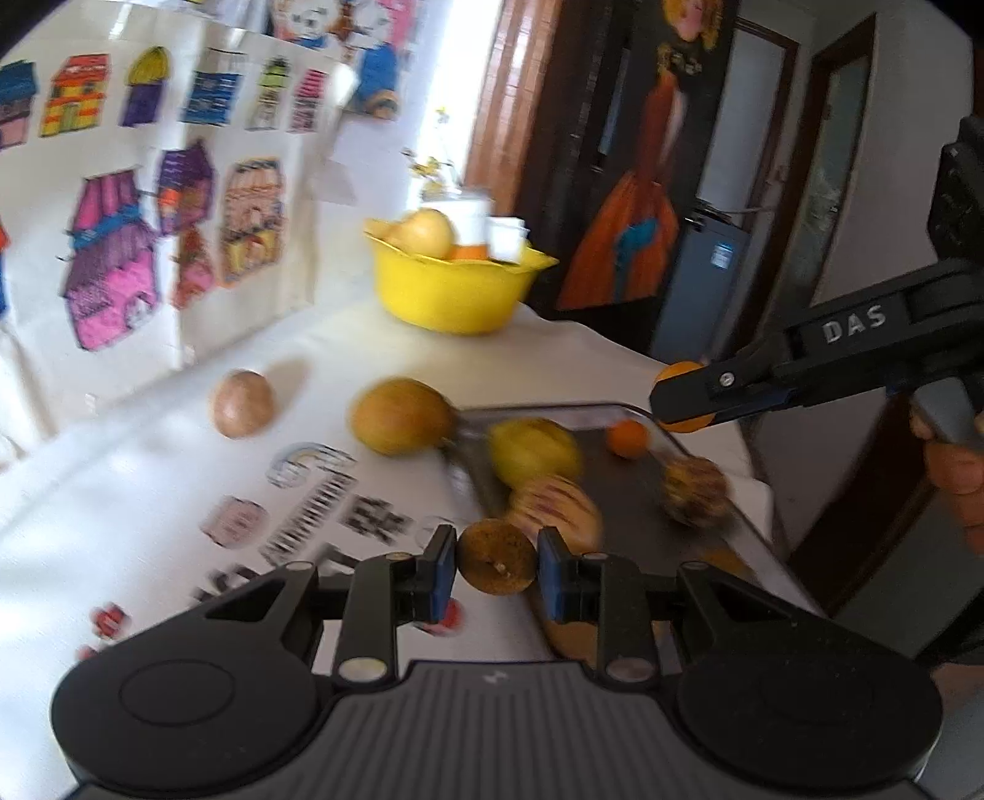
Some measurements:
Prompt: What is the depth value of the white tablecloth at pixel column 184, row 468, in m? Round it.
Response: 0.25 meters.

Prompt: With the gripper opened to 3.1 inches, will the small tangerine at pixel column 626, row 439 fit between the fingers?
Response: Yes.

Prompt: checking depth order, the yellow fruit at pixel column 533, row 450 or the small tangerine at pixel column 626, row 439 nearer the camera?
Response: The yellow fruit.

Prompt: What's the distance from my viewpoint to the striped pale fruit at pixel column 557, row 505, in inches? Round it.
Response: 9 inches.

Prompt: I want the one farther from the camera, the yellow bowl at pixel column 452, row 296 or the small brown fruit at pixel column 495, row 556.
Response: The yellow bowl.

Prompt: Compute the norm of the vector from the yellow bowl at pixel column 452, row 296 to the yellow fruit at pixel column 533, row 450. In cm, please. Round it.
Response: 23 centimeters.

